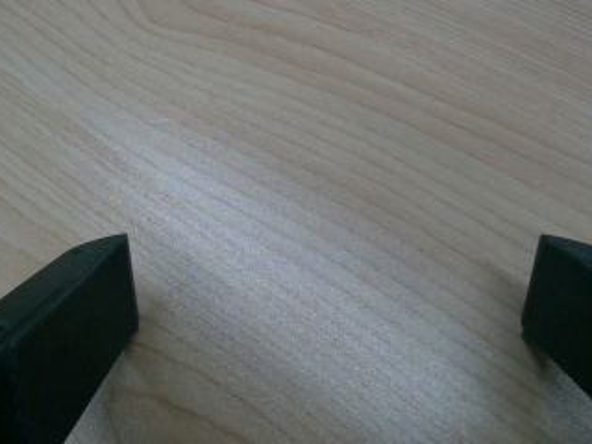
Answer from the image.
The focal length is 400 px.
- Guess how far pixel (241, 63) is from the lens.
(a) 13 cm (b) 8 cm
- (a) 13 cm
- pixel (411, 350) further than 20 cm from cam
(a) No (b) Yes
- (a) No
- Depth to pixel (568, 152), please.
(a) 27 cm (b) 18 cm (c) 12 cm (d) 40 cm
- (c) 12 cm
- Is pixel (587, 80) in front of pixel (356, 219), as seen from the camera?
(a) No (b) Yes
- (a) No
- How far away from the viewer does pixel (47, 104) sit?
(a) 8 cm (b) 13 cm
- (b) 13 cm
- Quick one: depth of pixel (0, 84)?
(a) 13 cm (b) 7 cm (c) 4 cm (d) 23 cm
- (a) 13 cm
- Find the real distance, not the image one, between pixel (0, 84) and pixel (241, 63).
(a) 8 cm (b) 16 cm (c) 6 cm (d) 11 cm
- (a) 8 cm
